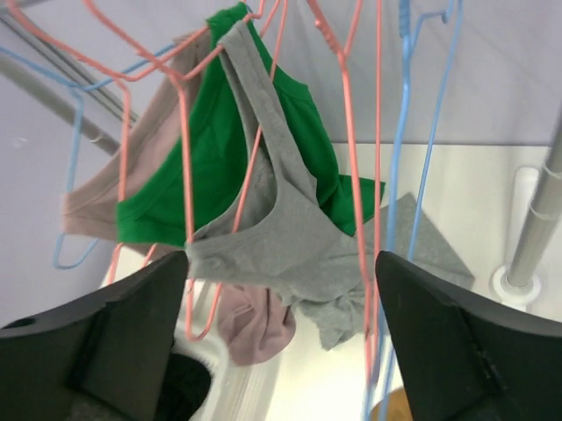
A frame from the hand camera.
[INFO] left or right from the gripper to the green garment located at <151, 217>: left
[INFO] the green garment located at <151, 217> along-axis offset from the gripper tips (cm): 15.0
